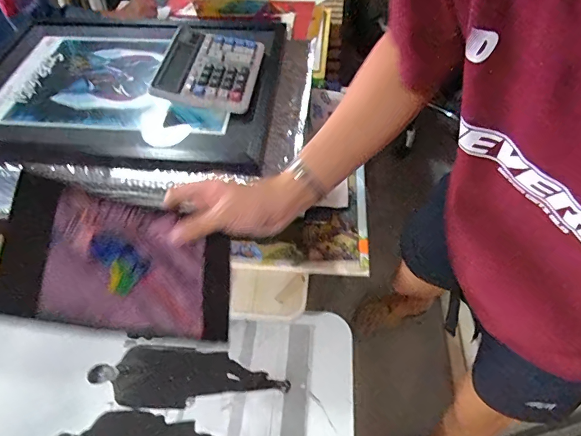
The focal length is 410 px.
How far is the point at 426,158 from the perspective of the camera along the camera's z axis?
1.447m

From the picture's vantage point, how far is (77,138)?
661 mm

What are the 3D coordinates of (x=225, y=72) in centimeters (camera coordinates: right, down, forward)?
(-11.0, -24.7, 70.2)

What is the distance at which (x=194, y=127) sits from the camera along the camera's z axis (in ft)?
2.134

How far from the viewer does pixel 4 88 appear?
28.61 inches

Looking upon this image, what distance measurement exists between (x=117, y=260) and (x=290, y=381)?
0.364 m

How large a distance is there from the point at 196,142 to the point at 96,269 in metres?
0.333

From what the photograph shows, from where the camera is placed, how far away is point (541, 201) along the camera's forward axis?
343mm

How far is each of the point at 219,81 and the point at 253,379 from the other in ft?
1.578

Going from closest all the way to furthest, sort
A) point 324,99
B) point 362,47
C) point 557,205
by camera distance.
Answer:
point 557,205 → point 324,99 → point 362,47

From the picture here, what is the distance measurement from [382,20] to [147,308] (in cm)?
175.8

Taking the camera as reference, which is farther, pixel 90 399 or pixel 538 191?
pixel 90 399

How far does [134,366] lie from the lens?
25.46 inches

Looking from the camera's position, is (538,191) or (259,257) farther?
(259,257)

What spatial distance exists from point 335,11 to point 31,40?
2.649ft

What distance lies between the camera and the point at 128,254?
1.274 feet

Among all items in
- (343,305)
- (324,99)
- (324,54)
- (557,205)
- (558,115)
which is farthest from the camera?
(343,305)

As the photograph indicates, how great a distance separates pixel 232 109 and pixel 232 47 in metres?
0.157

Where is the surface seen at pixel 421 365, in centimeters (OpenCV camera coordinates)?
(40.0, 44.9, 125.1)

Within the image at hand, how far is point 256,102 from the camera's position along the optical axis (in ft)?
2.292

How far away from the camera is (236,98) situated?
67.2 centimetres

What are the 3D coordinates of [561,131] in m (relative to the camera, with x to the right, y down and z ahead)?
(0.197, -0.063, 0.296)
